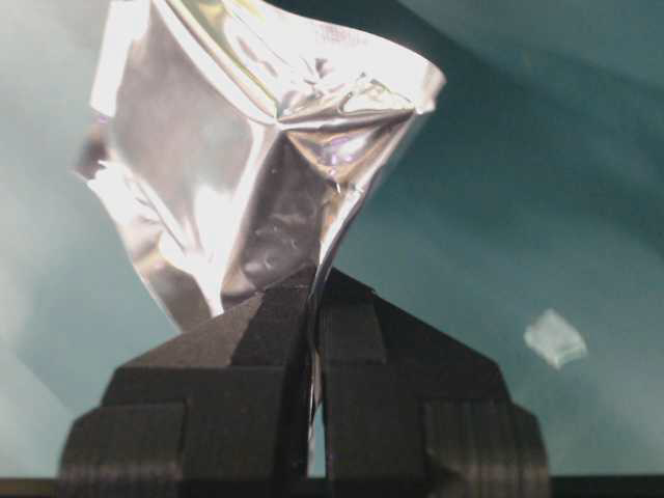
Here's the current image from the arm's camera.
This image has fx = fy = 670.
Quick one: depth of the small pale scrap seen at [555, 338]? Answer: Estimated at 7.2 in.
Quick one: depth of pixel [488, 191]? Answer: Estimated at 7.2 in.
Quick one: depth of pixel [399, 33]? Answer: Estimated at 7.3 in.
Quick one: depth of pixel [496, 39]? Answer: Estimated at 6.8 in.
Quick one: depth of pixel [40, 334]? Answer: Estimated at 11.6 in.
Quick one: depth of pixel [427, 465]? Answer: Estimated at 3.0 in.
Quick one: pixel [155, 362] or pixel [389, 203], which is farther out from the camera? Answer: It's pixel [389, 203].
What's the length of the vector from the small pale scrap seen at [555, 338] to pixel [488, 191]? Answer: It's about 1.7 in.
